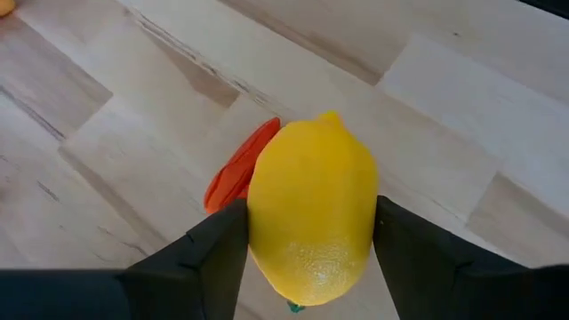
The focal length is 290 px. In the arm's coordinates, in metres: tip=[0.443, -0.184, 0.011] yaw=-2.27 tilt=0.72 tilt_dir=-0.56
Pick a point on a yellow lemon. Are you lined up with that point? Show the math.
Yellow lemon: at (315, 183)
Spot straight below the gripper: (313, 212)
Gap right in the image ≈ 0.002 m
Gap up in the image ≈ 0.004 m
Image right, in the arm's axes = (cos(yaw), sin(yaw)) = (cos(-2.27), sin(-2.27)) = (-0.644, -0.765)
Image up, in the arm's axes = (-sin(yaw), cos(yaw)) = (0.765, -0.644)
Move = gap right · image right + gap up · image up = 0.002 · (-0.644, -0.765) + 0.004 · (0.765, -0.644) = (0.002, -0.004) m
New position = tip + move = (0.443, -0.184) + (0.002, -0.004) = (0.445, -0.188) m
Distance to move = √(0.002² + (-0.004)²) = 0.004 m
Lined up (within 0.02 m)? 0.004 < 0.02, so yes
